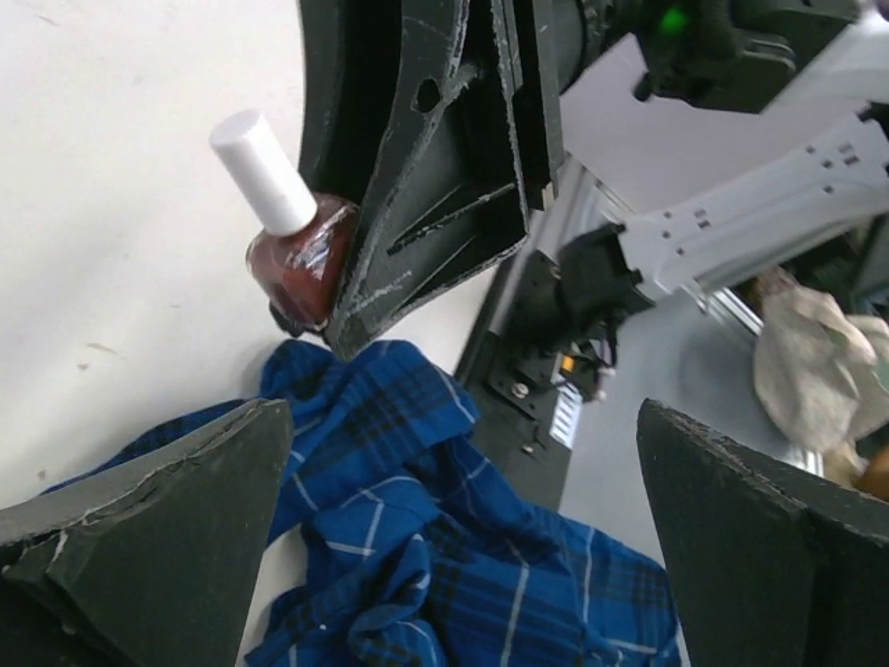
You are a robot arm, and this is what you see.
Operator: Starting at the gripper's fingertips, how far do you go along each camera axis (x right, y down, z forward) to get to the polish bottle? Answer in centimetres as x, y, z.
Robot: -4.5, -4.1, 1.7
